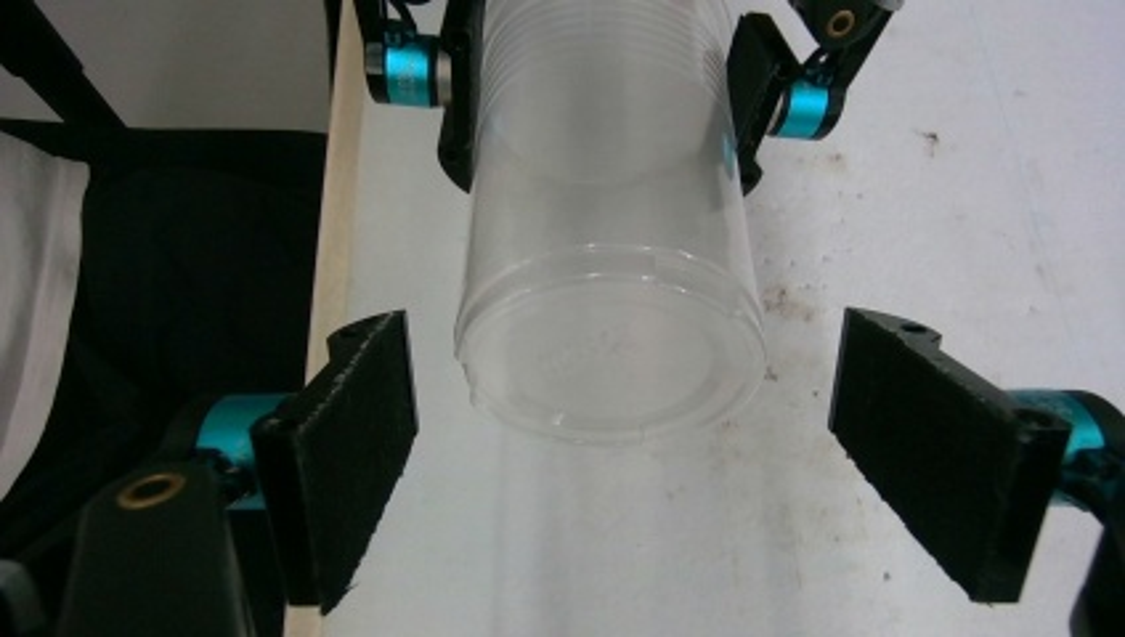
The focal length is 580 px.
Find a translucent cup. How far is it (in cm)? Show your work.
Location: (611, 351)
Opposite edges: (473, 221), (744, 221)
Apparent size = 744 - 473 = 271 px
Actual size: about 5.3 cm
Depth = focal length * actual size / apparent size = 580 * 5.3 / 271 = 11.3 cm
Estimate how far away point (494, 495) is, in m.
0.21
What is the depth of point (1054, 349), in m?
0.24
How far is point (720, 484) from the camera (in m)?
0.21
